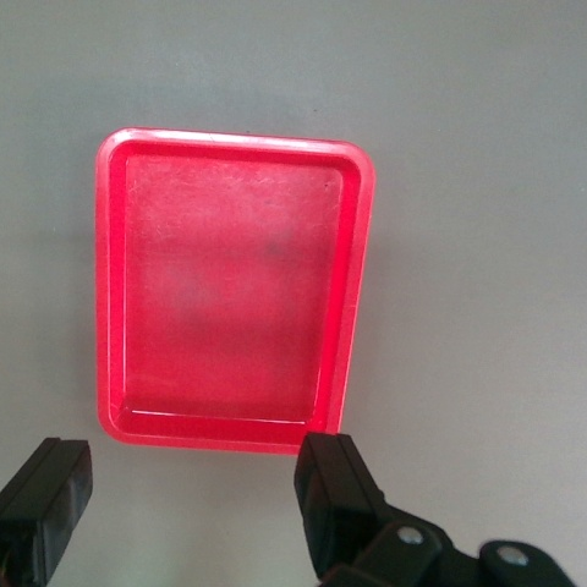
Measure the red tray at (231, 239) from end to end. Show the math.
Real span ≈ 32.8 cm
Edges: (216, 447), (237, 136)
Apparent span = √((237 − 216)² + (447 − 136)²) = 312 px
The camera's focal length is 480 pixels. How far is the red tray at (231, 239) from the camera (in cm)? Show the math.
Distance = focal length × real span / apparent span = 480 × 32.8 / 312 = 50.5 cm
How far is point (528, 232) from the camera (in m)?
0.48
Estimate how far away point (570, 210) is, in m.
0.48
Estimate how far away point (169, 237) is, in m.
0.49
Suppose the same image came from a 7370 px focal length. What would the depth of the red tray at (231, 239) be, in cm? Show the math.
Distance = focal length × real span / apparent span = 7370 × 32.8 / 312 = 774.8 cm
